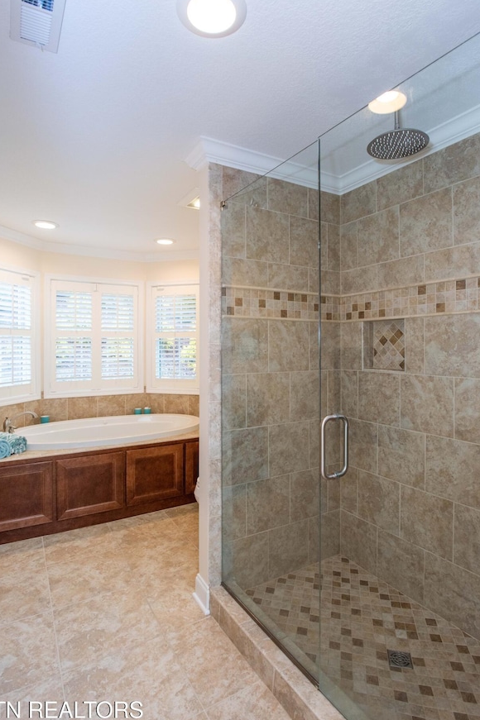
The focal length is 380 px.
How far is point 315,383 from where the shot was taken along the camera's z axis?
2.24 m

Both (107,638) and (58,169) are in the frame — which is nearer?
(107,638)

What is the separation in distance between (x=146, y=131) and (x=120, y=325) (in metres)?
2.92

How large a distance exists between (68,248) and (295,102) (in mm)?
3360

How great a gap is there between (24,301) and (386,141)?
3674 millimetres

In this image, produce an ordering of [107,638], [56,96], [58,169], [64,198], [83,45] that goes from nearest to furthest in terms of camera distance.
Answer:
[83,45] → [56,96] → [107,638] → [58,169] → [64,198]

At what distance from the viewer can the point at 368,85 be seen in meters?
1.68

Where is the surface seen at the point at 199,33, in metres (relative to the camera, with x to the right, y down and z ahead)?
(-0.15, -1.18, 1.36)

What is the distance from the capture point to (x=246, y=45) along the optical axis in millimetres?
1431

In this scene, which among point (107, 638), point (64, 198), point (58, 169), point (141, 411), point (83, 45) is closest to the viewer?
point (83, 45)

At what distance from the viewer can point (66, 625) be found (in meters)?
2.19

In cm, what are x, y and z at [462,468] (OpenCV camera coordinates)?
(107, 52, 187)

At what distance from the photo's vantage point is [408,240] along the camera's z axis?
81.8 inches

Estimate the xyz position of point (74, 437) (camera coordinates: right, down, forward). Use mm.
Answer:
(-1790, 838, 4194)

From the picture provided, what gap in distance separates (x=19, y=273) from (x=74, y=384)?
132 cm

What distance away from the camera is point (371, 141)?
195 cm

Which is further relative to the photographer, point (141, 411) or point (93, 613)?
point (141, 411)

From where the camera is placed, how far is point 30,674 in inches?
73.2

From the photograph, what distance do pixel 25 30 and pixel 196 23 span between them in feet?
2.02

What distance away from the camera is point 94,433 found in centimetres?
426

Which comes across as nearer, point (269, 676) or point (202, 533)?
point (269, 676)

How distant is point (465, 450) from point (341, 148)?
1.66 metres

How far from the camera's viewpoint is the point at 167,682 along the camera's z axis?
5.91ft
